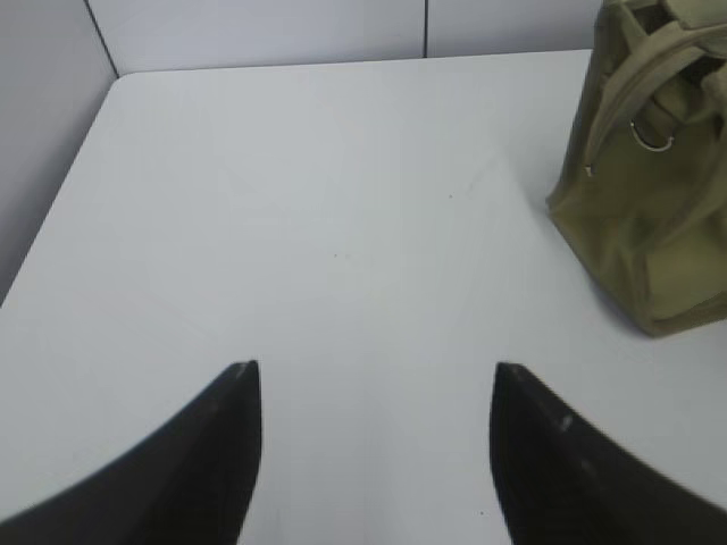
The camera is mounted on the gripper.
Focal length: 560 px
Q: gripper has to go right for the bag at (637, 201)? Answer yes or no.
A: Yes.
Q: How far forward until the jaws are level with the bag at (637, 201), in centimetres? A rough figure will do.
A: 29 centimetres.
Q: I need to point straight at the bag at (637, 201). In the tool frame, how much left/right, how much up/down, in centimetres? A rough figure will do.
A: Right: 19 centimetres; down: 3 centimetres.
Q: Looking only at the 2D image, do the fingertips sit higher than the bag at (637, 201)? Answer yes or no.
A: No.
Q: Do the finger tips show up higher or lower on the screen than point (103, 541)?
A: Higher.
